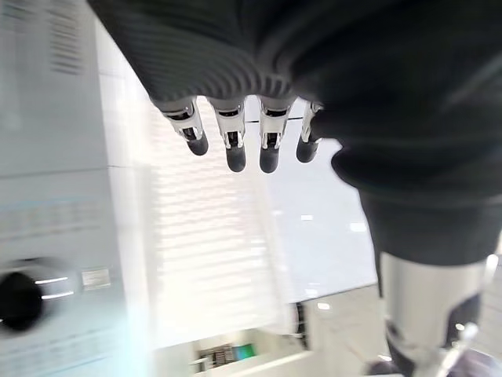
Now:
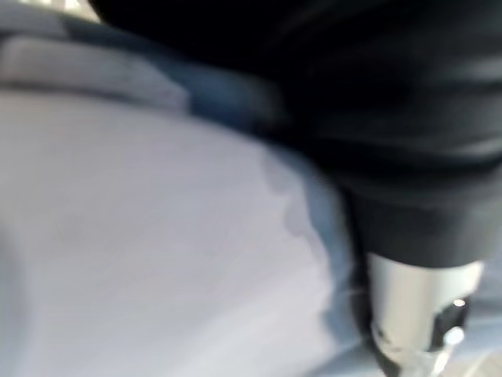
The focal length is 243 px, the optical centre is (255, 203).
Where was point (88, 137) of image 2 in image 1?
out of view
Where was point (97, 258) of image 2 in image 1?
out of view
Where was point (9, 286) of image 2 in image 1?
out of view
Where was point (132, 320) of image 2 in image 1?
out of view
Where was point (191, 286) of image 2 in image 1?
out of view
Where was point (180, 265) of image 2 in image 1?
out of view
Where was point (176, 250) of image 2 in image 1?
out of view
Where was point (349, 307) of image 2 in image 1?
out of view
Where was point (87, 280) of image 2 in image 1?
out of view
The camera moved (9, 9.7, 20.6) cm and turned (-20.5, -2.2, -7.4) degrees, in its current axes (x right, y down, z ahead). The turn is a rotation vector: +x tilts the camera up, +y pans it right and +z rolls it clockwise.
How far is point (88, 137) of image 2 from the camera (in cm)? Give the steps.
Match in image 1: out of view, so can't triangulate
Depth by eye ≈ 5.1 cm
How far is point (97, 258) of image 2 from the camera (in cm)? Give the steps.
Match in image 1: out of view, so can't triangulate
Depth by eye ≈ 5.1 cm
